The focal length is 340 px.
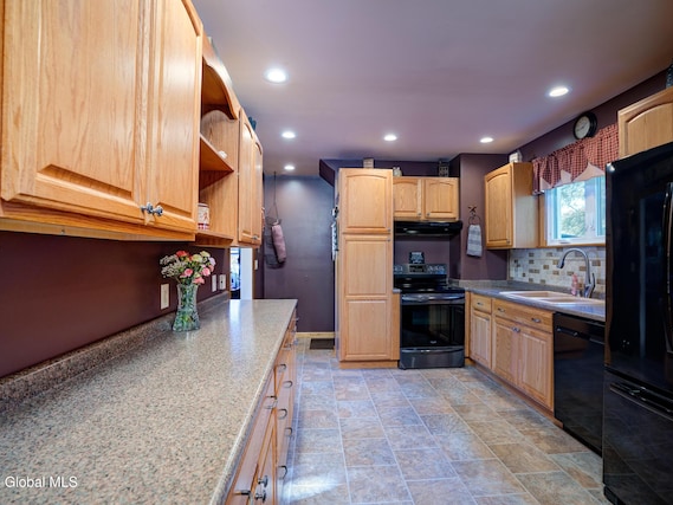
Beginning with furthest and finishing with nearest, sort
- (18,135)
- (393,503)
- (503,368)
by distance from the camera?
1. (503,368)
2. (393,503)
3. (18,135)

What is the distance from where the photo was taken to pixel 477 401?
9.56 feet

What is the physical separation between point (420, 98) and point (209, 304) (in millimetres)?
2255

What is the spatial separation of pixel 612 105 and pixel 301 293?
4125 millimetres

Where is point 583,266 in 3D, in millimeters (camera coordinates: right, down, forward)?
(2147, 123, 2948)

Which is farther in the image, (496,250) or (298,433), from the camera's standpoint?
(496,250)

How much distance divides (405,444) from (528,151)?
10.7ft

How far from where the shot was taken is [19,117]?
527 mm

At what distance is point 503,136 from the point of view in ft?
11.6

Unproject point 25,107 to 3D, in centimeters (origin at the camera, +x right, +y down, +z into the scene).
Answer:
(-49, -23, 53)

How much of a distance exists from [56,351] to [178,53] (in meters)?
1.00

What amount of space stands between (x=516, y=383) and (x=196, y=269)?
2.76 metres

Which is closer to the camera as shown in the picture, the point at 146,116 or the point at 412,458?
the point at 146,116

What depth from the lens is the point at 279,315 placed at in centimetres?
212

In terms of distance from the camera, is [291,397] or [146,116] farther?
[291,397]

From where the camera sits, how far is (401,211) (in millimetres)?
4052

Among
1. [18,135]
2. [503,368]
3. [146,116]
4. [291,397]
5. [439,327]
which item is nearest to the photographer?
[18,135]

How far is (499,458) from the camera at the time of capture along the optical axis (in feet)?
6.88

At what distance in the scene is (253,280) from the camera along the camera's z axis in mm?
4829

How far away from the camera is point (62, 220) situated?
64 centimetres

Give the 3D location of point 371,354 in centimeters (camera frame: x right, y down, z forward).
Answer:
(39, 114, 378)

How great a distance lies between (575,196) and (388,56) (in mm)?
2265

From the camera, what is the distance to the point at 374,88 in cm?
254
